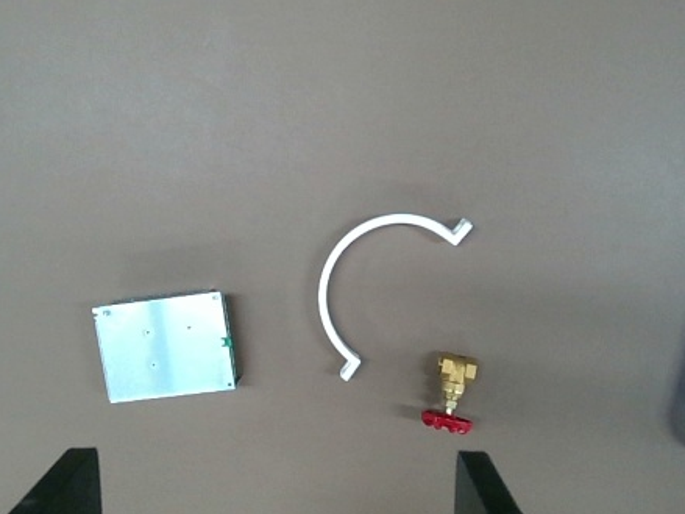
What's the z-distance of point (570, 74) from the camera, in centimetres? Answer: 59.6
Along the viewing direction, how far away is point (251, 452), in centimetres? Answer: 63.9
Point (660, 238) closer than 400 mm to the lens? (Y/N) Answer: N
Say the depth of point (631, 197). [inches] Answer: 24.0
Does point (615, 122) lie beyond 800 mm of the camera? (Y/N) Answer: N
